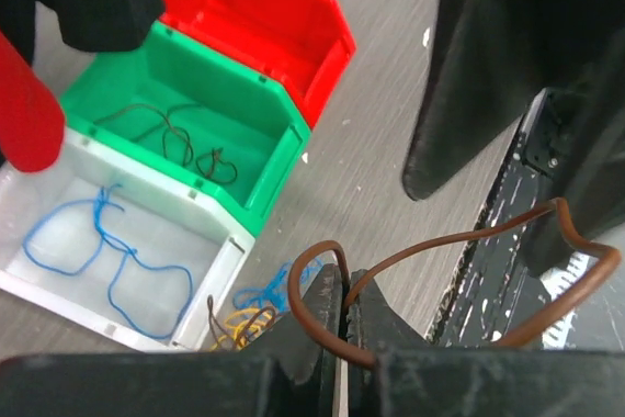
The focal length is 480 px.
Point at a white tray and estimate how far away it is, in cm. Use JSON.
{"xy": [173, 224], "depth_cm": 42.4}
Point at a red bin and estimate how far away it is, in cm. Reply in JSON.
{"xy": [261, 15], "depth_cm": 50.7}
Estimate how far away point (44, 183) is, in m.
0.377
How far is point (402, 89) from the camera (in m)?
0.547
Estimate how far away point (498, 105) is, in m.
0.182
